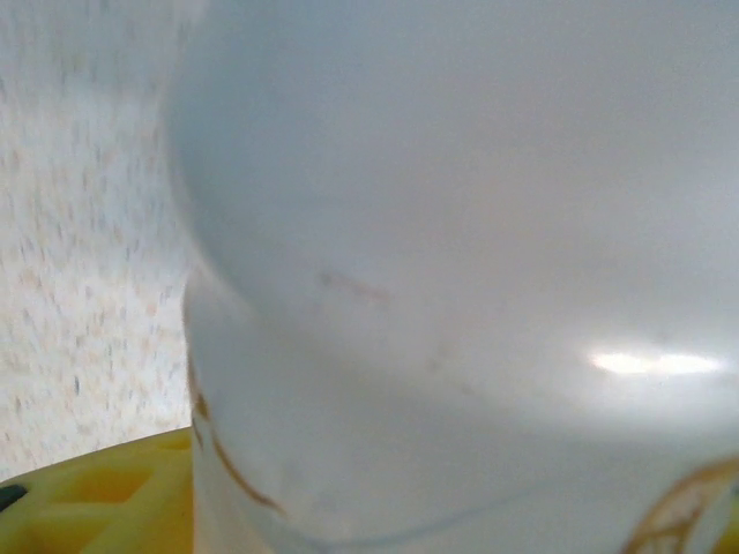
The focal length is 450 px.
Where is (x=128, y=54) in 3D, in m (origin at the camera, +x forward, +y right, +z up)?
(0.176, -0.095, 0.088)

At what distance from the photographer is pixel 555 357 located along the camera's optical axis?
209 millimetres

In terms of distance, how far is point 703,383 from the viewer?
20.3 centimetres

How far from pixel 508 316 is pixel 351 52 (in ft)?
0.433

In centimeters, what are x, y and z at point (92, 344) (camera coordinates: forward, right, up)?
(21.1, -13.1, -3.2)

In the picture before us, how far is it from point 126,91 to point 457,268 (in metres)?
0.156

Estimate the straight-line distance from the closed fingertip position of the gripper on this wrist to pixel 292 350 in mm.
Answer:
126

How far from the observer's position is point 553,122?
18.7 centimetres

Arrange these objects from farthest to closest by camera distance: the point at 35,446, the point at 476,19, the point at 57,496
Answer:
the point at 35,446 → the point at 476,19 → the point at 57,496

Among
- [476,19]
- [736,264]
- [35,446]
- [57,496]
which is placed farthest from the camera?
[35,446]

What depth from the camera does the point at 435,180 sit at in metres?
0.193

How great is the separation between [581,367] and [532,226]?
0.233ft

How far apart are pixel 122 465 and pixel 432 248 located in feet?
0.498

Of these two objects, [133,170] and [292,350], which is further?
[292,350]

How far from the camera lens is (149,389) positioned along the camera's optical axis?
218 millimetres

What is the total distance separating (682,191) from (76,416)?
0.983ft

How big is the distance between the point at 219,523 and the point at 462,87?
172 mm

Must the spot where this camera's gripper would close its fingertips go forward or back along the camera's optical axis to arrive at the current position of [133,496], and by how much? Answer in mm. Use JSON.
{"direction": "back", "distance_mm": 29}

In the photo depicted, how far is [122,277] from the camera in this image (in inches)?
7.94

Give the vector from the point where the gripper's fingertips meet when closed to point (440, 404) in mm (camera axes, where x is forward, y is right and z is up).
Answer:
(120, 33, -27)

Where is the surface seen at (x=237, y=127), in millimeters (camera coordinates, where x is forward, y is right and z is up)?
(189, -56, 63)

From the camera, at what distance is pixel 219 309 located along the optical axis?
20.9 cm

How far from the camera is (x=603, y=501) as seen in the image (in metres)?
0.061

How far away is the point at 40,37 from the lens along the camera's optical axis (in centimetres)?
17.4

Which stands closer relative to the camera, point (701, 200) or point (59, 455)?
point (701, 200)

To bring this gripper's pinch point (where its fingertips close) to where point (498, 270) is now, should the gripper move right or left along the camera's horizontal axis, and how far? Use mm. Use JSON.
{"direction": "right", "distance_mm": 56}

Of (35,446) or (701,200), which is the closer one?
(701,200)
